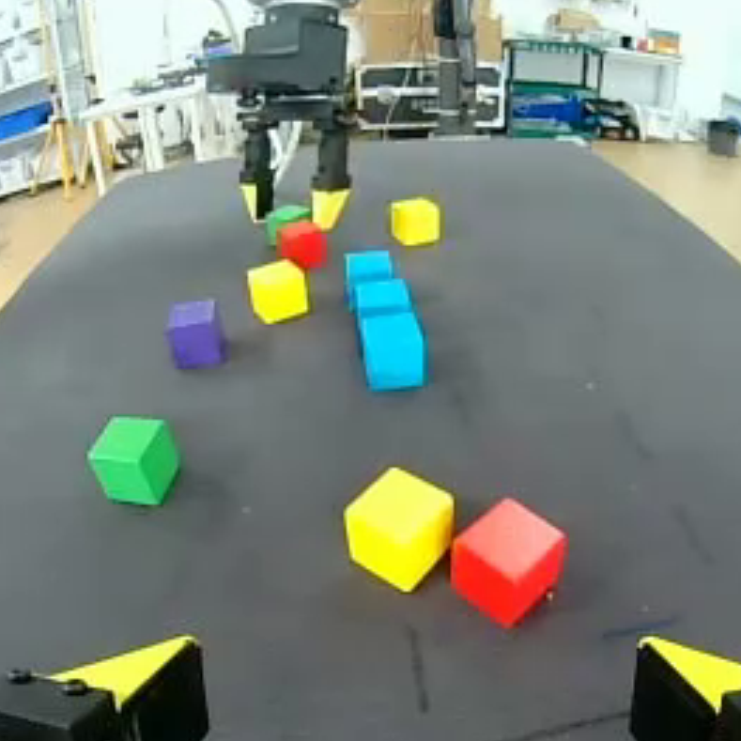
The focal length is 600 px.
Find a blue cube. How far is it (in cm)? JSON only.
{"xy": [387, 333], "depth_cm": 31.7}
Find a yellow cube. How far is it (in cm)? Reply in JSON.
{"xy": [401, 522], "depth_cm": 21.6}
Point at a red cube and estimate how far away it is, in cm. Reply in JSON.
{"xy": [508, 556], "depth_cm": 20.3}
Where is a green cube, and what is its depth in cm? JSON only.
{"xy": [136, 452], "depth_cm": 24.3}
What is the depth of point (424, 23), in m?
3.168
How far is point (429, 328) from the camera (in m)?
0.379
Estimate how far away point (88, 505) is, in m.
0.257
